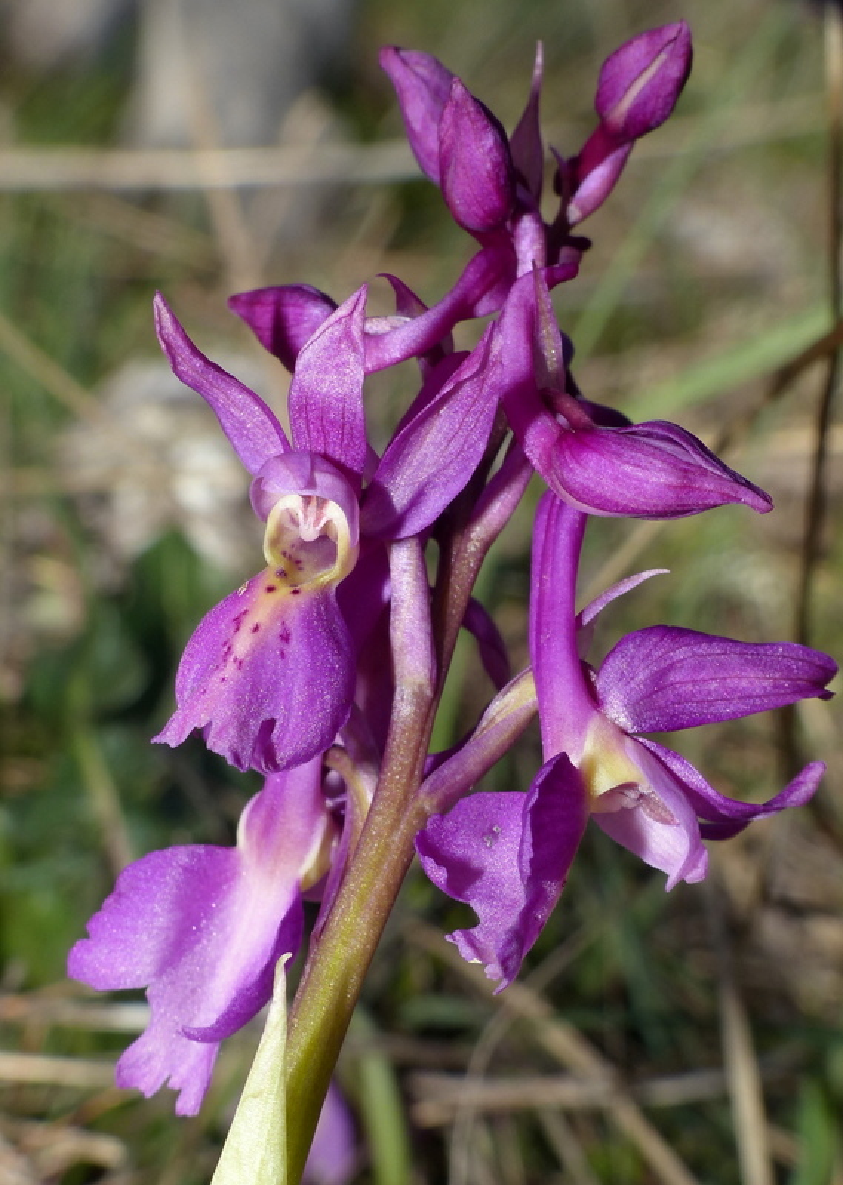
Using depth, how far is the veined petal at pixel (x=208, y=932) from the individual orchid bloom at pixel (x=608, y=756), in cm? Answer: 2.4cm
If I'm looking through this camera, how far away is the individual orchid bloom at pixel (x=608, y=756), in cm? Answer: 9.8cm
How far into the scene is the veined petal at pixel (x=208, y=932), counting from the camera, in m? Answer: 0.104m
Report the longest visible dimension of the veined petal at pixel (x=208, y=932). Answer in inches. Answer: 0.8in
